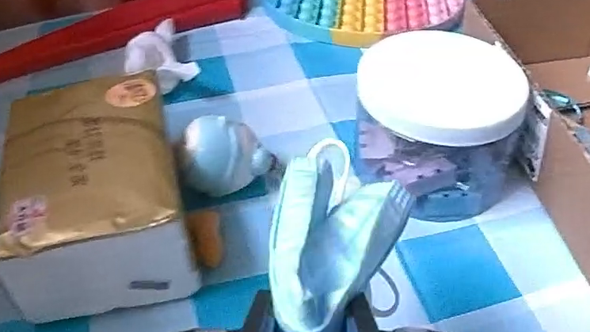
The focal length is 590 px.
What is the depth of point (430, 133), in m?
0.300
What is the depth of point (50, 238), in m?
0.251
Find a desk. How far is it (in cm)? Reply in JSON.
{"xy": [478, 268], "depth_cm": 31.4}
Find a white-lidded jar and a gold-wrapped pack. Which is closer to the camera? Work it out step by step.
White-lidded jar: pixel (443, 97), depth ≈ 31.4 cm
Gold-wrapped pack: pixel (90, 188), depth ≈ 27.3 cm
Depths: 27.3 < 31.4
Closer to the camera: gold-wrapped pack
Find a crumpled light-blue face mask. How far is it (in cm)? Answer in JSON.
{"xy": [320, 244], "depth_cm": 15.0}
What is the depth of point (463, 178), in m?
0.324
